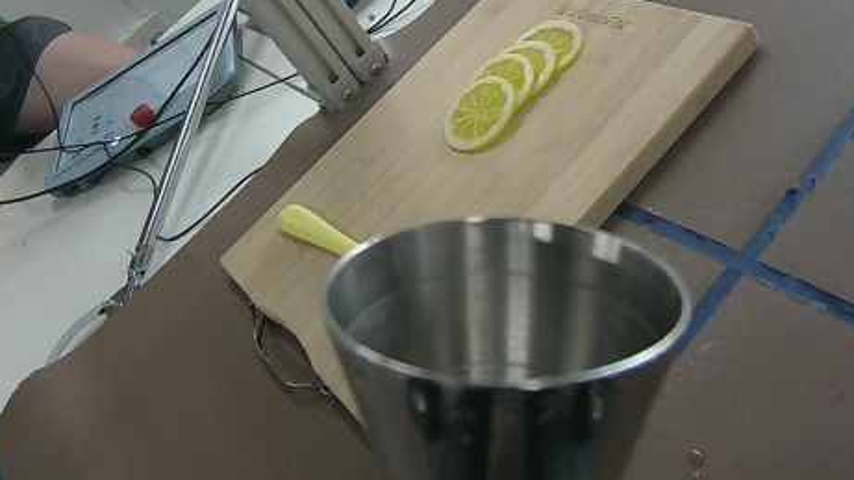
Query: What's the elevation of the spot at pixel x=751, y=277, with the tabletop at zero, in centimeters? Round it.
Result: It's 0cm up.
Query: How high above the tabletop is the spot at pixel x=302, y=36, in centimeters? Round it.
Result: Its height is 8cm.
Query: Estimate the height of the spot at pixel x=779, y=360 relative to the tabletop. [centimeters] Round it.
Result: It's 0cm up.
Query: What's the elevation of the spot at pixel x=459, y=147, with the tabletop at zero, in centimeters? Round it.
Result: It's 2cm up.
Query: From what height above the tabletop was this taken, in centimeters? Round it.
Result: It's 37cm up.
